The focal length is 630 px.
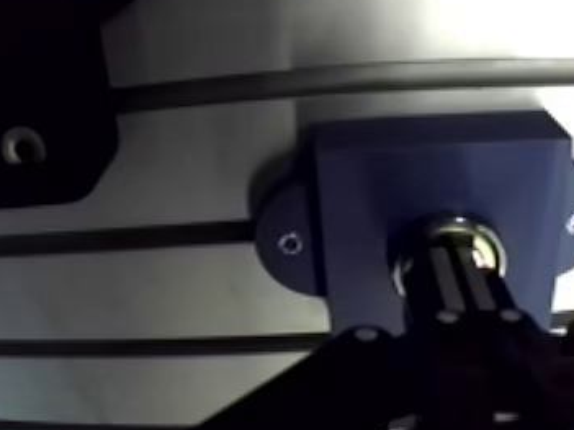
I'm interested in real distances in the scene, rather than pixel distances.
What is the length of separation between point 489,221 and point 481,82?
45 millimetres

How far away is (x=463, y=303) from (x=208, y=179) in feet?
0.317

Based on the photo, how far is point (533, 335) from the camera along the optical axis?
0.408 ft

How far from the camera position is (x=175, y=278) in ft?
0.736

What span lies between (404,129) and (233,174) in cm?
5.8

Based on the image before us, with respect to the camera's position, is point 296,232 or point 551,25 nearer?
point 551,25

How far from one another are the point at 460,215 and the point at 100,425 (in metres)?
0.192

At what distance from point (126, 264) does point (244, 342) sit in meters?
0.056

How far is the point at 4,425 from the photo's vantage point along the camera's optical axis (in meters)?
0.277

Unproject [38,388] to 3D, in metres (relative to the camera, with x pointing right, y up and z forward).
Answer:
(-0.111, -0.076, 0.256)

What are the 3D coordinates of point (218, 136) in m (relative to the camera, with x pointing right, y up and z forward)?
(-0.022, 0.025, 0.198)

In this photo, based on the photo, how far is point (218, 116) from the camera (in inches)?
7.66

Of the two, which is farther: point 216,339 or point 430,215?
point 216,339

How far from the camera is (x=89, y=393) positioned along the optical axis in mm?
255

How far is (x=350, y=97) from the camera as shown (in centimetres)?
19.0

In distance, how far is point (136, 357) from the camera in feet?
0.801

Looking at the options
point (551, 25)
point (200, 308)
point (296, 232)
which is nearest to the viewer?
point (551, 25)

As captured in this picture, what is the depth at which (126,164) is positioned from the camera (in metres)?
0.204

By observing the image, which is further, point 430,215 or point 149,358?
point 149,358

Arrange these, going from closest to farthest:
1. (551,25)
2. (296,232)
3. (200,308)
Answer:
(551,25) < (296,232) < (200,308)

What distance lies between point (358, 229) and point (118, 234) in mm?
92

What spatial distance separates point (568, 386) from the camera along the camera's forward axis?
3.93 inches

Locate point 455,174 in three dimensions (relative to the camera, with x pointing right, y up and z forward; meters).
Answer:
(0.047, 0.012, 0.172)
